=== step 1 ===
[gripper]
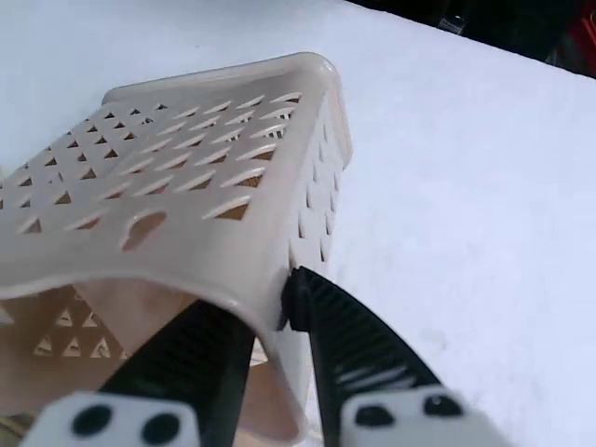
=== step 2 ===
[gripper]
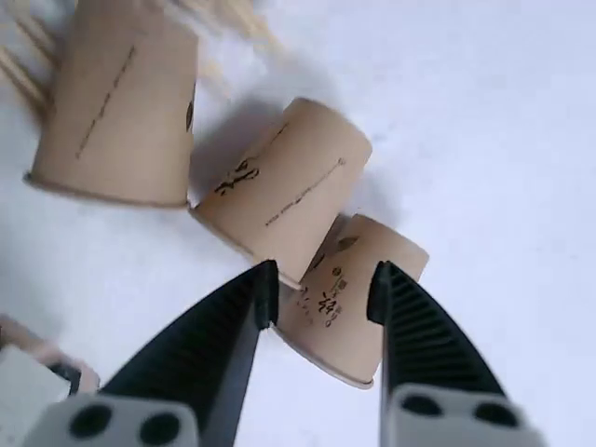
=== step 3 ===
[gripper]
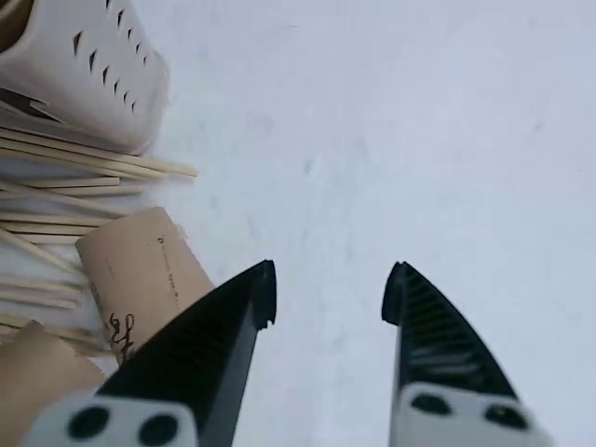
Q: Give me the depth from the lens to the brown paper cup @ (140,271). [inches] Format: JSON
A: {"estimate_in": 8.8}
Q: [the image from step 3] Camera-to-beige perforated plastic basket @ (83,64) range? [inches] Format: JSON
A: {"estimate_in": 6.4}
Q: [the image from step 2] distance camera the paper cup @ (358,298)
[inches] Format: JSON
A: {"estimate_in": 9.1}
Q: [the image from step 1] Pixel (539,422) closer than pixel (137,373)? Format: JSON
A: {"estimate": false}
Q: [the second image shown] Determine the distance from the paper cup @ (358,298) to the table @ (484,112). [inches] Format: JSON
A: {"estimate_in": 6.5}
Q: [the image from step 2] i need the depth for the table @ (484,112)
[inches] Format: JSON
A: {"estimate_in": 11.6}
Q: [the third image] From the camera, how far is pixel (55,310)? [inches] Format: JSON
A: {"estimate_in": 10.9}
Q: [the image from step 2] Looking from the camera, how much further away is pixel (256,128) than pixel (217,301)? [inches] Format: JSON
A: {"estimate_in": 5.5}
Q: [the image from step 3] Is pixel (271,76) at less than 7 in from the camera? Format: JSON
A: {"estimate": false}
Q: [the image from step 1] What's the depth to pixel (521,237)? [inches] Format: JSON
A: {"estimate_in": 11.7}
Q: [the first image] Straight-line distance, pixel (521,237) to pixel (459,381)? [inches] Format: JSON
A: {"estimate_in": 4.3}
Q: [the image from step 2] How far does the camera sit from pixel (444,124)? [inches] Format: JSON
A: {"estimate_in": 11.4}
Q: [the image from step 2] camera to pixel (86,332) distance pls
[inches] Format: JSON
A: {"estimate_in": 10.2}
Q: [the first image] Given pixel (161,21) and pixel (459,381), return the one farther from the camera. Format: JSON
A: {"estimate": "pixel (161,21)"}
